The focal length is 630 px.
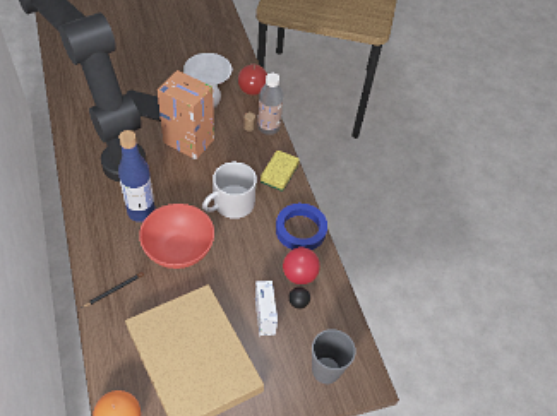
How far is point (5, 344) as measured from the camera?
1.189 metres

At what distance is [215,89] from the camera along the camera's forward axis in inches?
58.51

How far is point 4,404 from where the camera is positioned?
42.57 inches

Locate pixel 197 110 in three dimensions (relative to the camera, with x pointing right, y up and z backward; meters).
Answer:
(-0.171, 0.206, -1.326)

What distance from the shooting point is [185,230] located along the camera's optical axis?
1.306m

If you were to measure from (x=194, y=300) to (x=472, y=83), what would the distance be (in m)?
1.852

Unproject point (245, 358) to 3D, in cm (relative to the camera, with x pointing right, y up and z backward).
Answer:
(-5.9, -27.0, -111.4)

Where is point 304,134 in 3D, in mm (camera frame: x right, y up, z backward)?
(95, 277, -2383)

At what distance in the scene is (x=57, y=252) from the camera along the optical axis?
1999mm

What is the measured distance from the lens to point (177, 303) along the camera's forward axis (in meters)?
1.169

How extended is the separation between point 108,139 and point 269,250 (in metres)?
0.399

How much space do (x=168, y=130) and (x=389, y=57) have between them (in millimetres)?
1524

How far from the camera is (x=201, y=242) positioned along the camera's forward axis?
1.287 metres

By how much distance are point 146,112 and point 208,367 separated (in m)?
0.677

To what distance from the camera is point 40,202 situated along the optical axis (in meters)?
2.086

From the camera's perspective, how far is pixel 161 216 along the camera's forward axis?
1.290 meters

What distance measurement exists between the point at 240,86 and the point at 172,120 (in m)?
0.241
